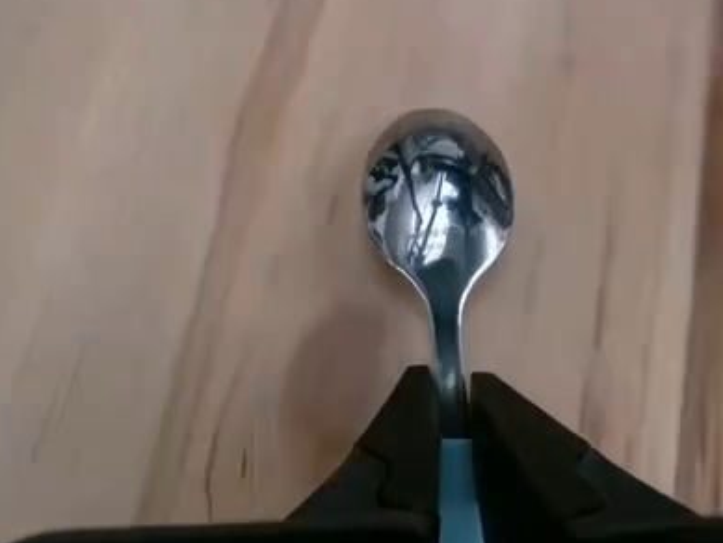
> Give me the range from the camera to the spot at pixel column 484, row 283.
A. 0.064 m
B. 0.115 m
B. 0.115 m
> Looking at this photo, is the spot at pixel column 255, row 86 or the spot at pixel column 289, row 503 farther from where the picture was taken?
A. the spot at pixel column 255, row 86
B. the spot at pixel column 289, row 503
A. the spot at pixel column 255, row 86
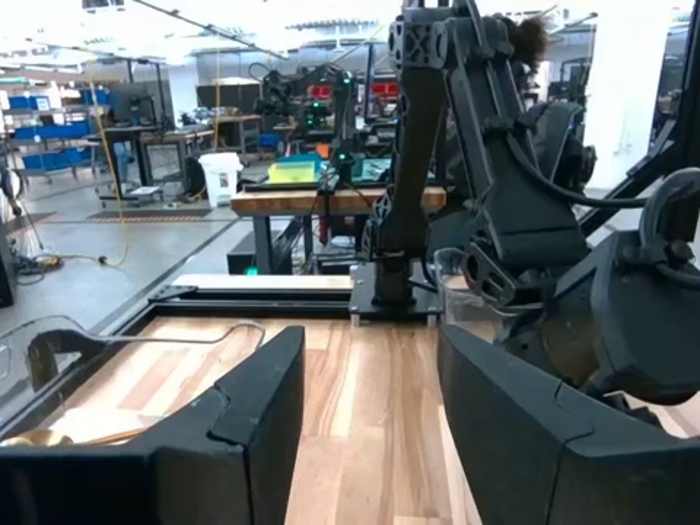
> Give me the range from the camera to the spot at pixel column 422, row 468.
A. 0.402 m
B. 0.573 m
A. 0.402 m
> Looking at this photo, is the spot at pixel column 664, row 410 or the spot at pixel column 248, row 420 farther from where the picture was taken?
A. the spot at pixel column 248, row 420
B. the spot at pixel column 664, row 410
B. the spot at pixel column 664, row 410
